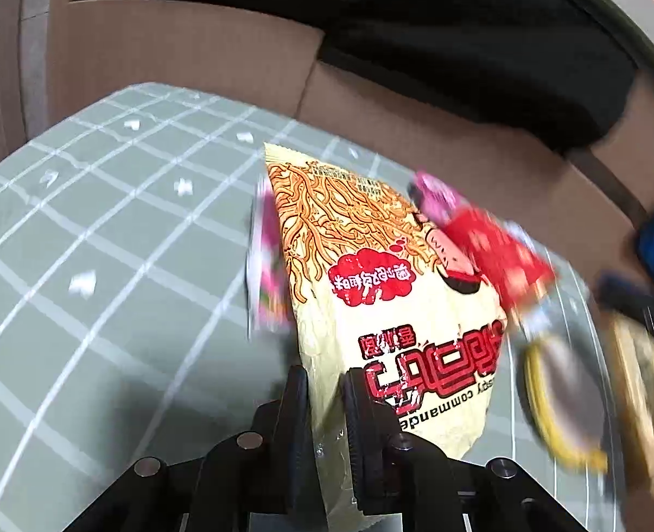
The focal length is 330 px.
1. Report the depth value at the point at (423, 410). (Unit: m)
0.117 meters
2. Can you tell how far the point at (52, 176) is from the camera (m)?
0.169 meters
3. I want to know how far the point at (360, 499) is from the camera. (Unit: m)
0.060 meters
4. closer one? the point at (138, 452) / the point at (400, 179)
The point at (138, 452)
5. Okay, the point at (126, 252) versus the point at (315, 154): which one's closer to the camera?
The point at (126, 252)
